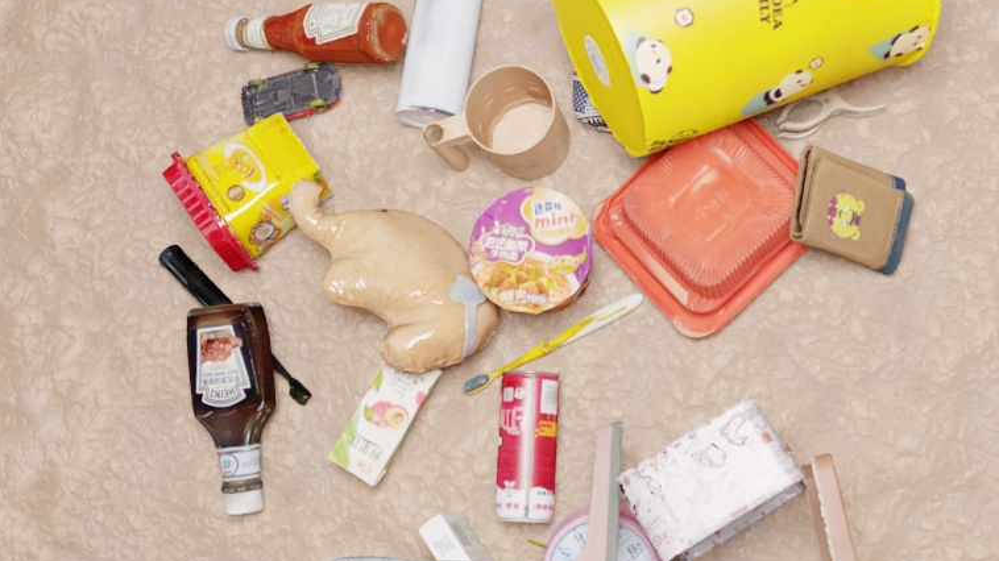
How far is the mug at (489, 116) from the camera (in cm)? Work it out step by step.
Endpoints: (423, 131), (570, 130)
Physical span ≈ 13.6 cm
Apparent span = √((570 - 423)² + (131 - 130)²) = 147 px
Focal length ≈ 1210 px
Depth = focal length × physical span / apparent span = 1210 × 13.6 / 147 = 111.9 cm
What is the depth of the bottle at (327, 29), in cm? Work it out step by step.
Endpoints: (224, 32), (406, 32)
Physical span ≈ 17.8 cm
Apparent span = 406 - 224 = 182 px
Depth = focal length × physical span / apparent span = 1210 × 17.8 / 182 = 118.3 cm
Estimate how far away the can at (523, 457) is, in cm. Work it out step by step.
Endpoints: (530, 372), (524, 523)
Physical span ≈ 13.6 cm
Apparent span = √((530 - 524)² + (523 - 372)²) = 151 px
Depth = focal length × physical span / apparent span = 1210 × 13.6 / 151 = 109.0 cm
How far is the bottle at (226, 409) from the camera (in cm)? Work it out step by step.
Endpoints: (224, 303), (247, 514)
Physical span ≈ 19.9 cm
Apparent span = √((247 - 224)² + (514 - 303)²) = 212 px
Depth = focal length × physical span / apparent span = 1210 × 19.9 / 212 = 113.6 cm
